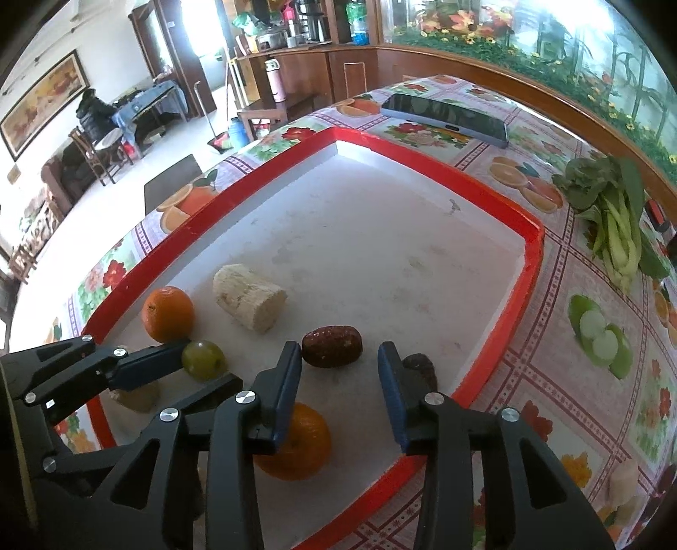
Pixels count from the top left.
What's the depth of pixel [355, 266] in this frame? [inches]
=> 6.3 in
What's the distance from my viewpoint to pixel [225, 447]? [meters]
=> 0.054 m
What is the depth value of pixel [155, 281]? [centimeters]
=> 16.5 cm
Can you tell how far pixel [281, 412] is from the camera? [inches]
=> 3.0 in
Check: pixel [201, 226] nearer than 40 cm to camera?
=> Yes
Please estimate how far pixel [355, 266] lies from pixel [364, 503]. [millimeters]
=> 130 mm
